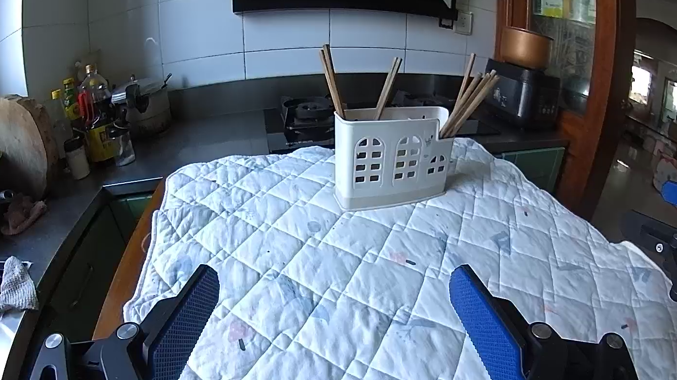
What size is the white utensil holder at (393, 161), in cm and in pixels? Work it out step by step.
True size ≈ 15.7 cm
Edge pixels: (392, 107), (395, 205)
Apparent size = √((395 - 392)² + (205 - 107)²) = 98 px
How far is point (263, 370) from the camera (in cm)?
22.9
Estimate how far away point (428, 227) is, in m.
0.423
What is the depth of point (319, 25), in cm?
103.0
